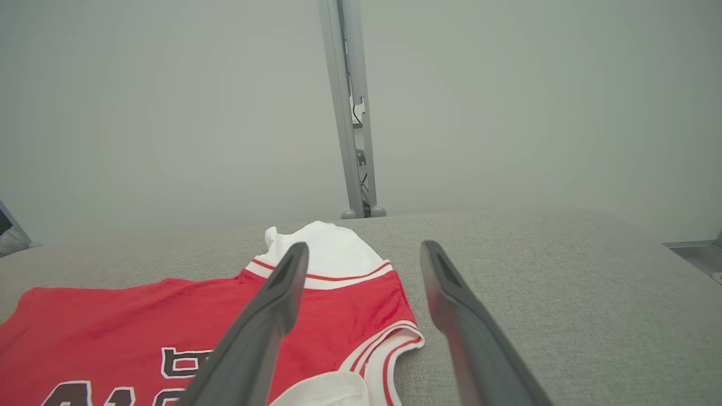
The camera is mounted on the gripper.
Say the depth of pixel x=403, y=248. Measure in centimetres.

Around 32.5 centimetres.

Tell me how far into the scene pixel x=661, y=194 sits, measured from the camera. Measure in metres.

The depth is 0.643 metres.

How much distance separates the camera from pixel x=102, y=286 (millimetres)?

Its depth is about 318 millimetres.

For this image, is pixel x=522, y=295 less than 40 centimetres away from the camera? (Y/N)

Y

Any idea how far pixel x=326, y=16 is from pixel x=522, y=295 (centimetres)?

The distance is about 56.7 centimetres.

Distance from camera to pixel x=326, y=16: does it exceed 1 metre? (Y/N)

N

